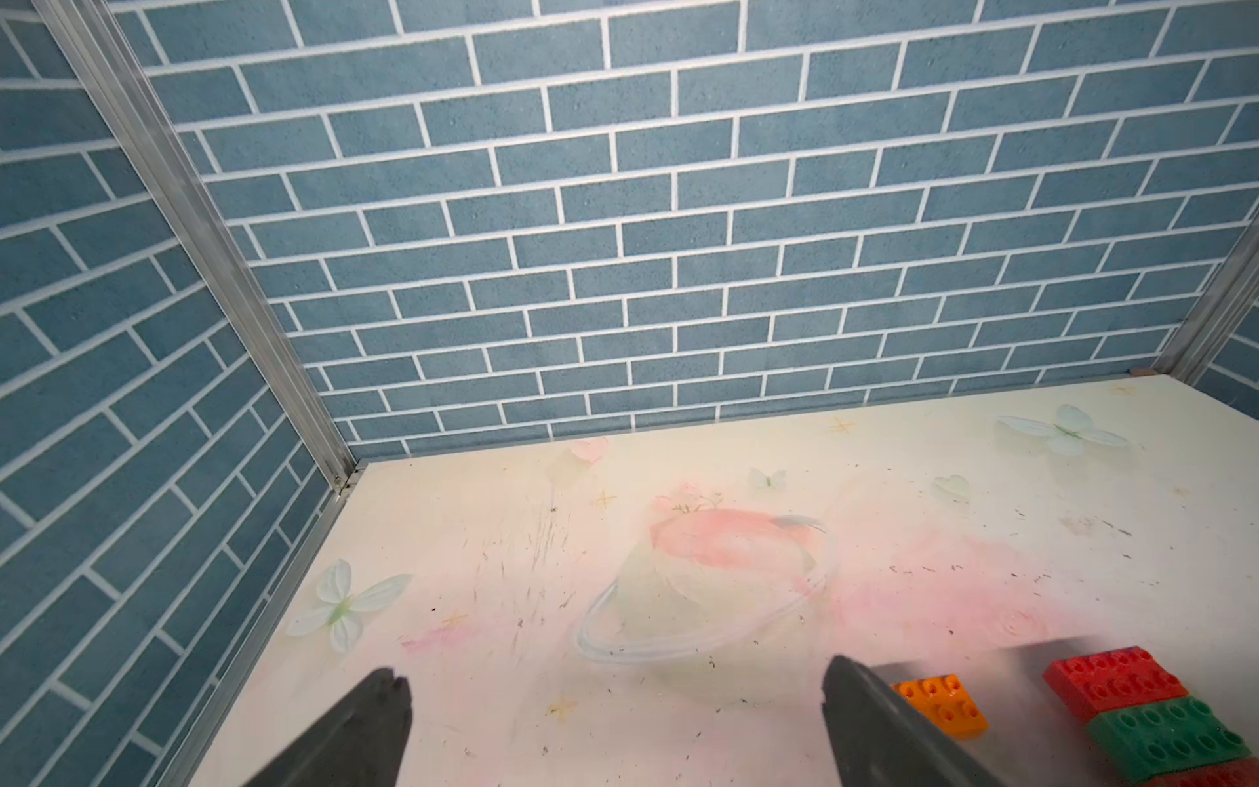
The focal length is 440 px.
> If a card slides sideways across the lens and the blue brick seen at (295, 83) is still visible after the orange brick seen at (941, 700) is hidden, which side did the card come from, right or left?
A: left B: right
B
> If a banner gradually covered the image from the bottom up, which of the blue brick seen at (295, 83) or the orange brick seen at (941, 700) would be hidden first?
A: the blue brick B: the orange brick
B
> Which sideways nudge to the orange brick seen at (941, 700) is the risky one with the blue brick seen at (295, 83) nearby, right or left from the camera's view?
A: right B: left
B
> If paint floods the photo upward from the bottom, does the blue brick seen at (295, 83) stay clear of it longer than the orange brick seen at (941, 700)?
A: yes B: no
A
